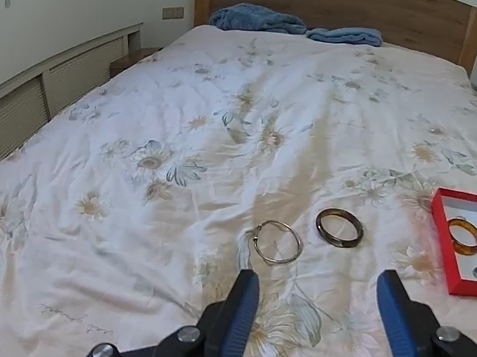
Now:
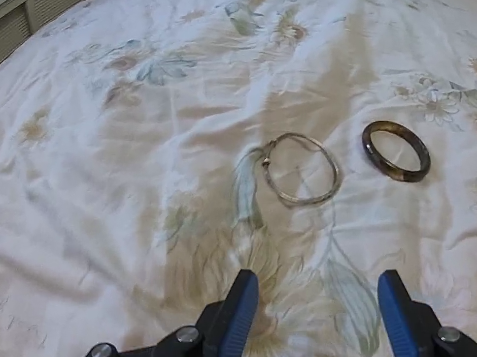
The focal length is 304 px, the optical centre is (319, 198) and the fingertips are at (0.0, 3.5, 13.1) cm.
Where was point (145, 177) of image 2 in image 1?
[183, 246]
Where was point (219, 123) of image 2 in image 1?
[226, 215]
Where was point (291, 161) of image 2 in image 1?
[271, 238]
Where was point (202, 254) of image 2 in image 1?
[220, 290]
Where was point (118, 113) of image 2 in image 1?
[159, 204]
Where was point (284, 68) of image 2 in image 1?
[266, 174]
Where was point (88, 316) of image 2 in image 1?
[154, 322]
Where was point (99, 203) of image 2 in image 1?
[156, 260]
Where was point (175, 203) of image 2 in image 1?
[204, 261]
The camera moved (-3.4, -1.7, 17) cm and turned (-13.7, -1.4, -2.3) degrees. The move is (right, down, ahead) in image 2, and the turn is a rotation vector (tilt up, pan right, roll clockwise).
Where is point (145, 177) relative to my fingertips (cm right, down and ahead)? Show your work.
In image 1: (183, 246)
Lens distortion: too large to triangulate
Estimated depth ~ 21.1 cm
Right of the camera ~ -13.7 cm
Down from the camera ~ -1.6 cm
From the fingertips = (right, down, depth) - fingertips = (-13.7, -1.6, 21.1) - (0.0, 3.5, 13.1) = (-13.7, -5.1, 8.0) cm
If I closed now, would that point be between the fingertips? no
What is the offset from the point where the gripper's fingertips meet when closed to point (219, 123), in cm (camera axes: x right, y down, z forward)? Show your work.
In image 1: (226, 215)
Lens distortion: too large to triangulate
Estimated depth ~ 25.3 cm
Right of the camera ~ -8.9 cm
Down from the camera ~ -6.7 cm
From the fingertips = (right, down, depth) - fingertips = (-8.9, -6.7, 25.3) - (0.0, 3.5, 13.1) = (-8.9, -10.2, 12.2) cm
If I closed now, would that point be between the fingertips? no
